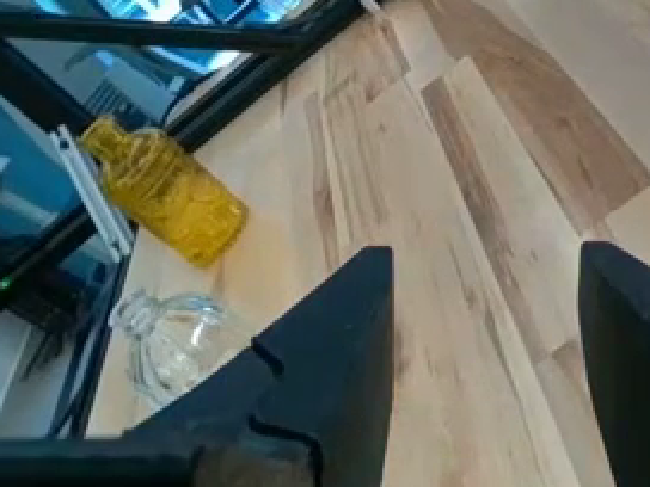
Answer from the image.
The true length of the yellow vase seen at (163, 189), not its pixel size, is 13.4 cm.
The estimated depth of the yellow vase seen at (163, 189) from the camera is 56.8 cm.
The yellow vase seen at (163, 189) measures 6.1 cm across.
